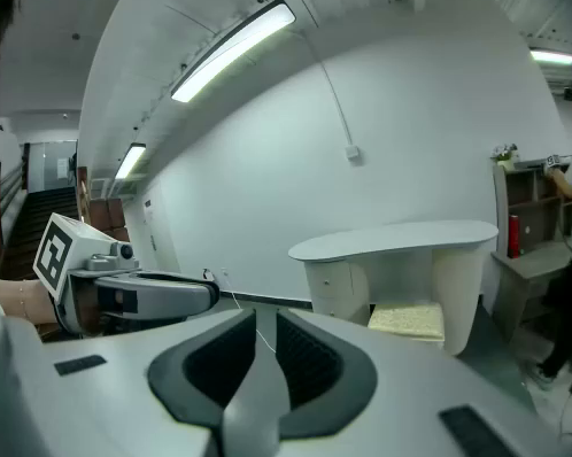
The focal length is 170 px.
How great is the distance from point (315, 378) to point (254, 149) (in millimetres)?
1647

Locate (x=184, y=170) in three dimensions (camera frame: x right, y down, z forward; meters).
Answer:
(-1.320, -0.772, 1.976)

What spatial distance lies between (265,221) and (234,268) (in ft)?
2.431

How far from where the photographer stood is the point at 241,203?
1.678 metres

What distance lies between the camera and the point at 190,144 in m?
1.834

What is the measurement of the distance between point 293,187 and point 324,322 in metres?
1.380

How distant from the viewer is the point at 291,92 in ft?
3.984

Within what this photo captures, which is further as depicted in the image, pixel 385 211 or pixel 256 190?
pixel 256 190

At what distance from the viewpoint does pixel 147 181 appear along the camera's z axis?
252.4 centimetres

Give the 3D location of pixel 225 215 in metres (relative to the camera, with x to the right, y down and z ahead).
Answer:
(-0.654, -0.145, 1.807)

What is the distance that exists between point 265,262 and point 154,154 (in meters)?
2.571

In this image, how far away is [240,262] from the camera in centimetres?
186.2

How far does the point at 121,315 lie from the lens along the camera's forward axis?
0.327 feet

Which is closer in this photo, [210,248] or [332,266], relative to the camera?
[332,266]

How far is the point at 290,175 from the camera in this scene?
4.584 feet

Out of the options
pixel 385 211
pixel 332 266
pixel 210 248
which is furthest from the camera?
pixel 210 248

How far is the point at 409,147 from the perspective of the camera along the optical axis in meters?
0.989

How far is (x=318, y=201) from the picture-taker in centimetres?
134.9

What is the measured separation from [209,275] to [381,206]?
2.131 metres

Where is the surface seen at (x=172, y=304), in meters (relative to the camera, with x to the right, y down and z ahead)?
(-0.090, 0.063, 0.116)

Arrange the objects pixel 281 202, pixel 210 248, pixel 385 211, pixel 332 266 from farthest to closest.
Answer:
pixel 210 248 → pixel 281 202 → pixel 385 211 → pixel 332 266

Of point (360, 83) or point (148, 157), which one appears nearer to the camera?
point (360, 83)

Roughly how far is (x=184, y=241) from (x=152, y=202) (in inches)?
45.52
